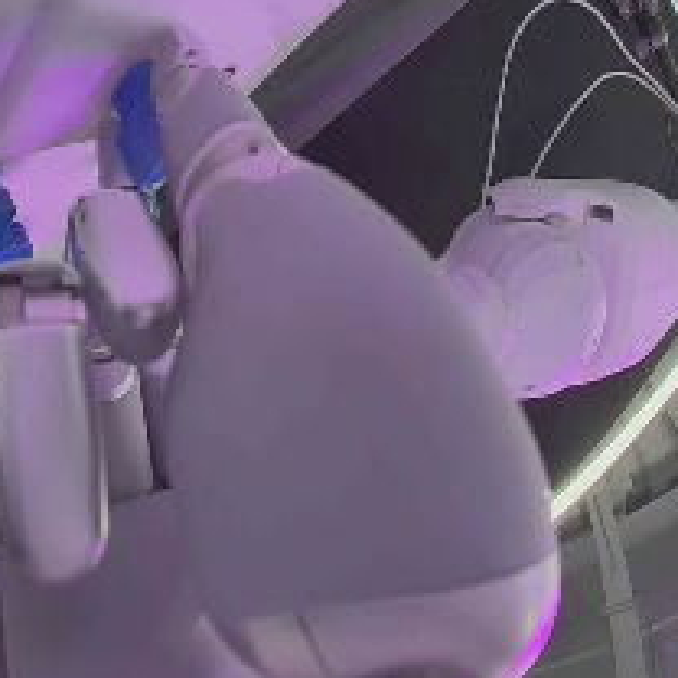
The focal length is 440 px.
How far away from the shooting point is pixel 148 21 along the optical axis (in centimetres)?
10.0

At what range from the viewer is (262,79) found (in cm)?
23.3

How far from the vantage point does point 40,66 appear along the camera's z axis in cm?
8.0

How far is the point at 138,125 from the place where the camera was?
0.367ft

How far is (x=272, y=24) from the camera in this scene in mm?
160

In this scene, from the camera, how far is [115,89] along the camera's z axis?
114 millimetres

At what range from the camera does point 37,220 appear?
0.557 feet

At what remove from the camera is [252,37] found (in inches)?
6.10

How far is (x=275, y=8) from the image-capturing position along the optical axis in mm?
141
